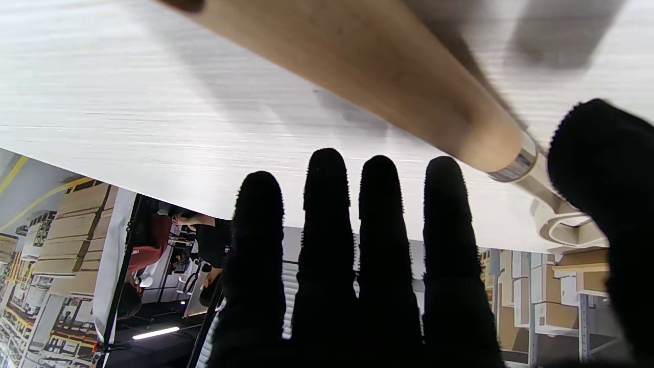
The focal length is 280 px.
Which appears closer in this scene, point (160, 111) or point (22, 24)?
point (22, 24)

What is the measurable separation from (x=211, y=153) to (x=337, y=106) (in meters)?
0.114

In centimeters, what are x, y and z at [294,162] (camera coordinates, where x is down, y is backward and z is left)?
(-1.4, -19.8, 2.7)

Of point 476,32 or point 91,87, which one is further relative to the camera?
point 91,87

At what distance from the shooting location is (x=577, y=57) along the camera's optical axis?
86mm

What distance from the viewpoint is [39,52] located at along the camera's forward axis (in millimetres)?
111

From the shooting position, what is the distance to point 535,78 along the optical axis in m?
0.097

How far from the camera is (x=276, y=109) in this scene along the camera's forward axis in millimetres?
133

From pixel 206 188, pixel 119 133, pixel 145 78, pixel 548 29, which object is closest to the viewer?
pixel 548 29

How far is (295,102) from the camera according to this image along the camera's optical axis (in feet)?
0.414

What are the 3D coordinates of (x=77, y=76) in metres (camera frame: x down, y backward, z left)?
(-0.047, -0.124, 0.115)

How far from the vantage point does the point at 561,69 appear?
91mm

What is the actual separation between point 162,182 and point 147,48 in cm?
23.1

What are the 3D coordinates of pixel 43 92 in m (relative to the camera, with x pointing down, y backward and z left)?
(-0.046, -0.141, 0.149)

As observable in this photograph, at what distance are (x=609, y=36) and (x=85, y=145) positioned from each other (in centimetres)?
29.7

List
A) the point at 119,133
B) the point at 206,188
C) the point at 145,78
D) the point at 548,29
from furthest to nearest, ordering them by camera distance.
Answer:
1. the point at 206,188
2. the point at 119,133
3. the point at 145,78
4. the point at 548,29

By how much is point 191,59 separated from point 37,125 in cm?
16.3

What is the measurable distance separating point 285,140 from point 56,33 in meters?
0.102

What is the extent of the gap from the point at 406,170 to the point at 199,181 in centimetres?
20.1

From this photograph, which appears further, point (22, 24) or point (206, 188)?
point (206, 188)

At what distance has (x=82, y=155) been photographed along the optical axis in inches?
9.26

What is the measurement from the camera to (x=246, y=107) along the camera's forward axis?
0.440ft

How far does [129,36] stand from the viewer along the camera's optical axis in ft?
0.320
